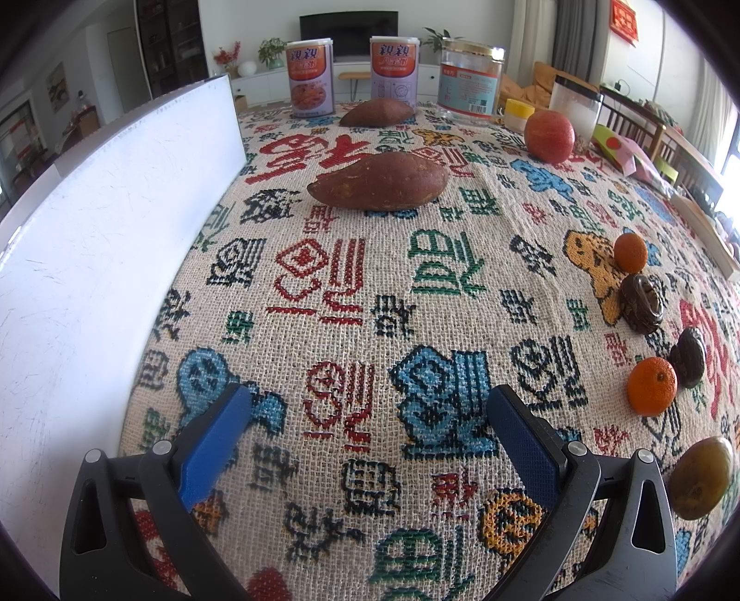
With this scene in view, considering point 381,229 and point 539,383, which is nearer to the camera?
point 539,383

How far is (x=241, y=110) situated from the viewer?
194.7cm

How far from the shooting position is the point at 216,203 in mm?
200

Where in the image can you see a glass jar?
[471,83]

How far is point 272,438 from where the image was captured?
101 millimetres

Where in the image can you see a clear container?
(576, 109)

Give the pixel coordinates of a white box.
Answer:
(97, 241)

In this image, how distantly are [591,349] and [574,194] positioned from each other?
0.19 metres

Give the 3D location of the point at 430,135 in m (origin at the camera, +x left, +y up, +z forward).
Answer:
(-0.074, 0.198, 0.282)

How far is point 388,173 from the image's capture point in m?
0.16

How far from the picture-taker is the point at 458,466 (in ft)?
0.31

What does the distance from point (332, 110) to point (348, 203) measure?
0.27 m

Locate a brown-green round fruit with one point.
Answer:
(703, 477)

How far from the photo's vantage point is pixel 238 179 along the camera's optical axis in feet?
0.74

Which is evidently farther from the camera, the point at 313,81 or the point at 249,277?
the point at 313,81

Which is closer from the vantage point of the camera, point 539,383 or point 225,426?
point 225,426

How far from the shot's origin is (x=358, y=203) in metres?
0.17

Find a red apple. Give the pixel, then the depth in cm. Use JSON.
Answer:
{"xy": [549, 137], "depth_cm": 22.6}

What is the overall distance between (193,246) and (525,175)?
0.30 metres

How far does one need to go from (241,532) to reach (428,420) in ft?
0.29

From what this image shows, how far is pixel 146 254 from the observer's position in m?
0.12

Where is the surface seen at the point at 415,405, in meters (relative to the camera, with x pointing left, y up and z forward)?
(-0.020, -0.040, 0.110)
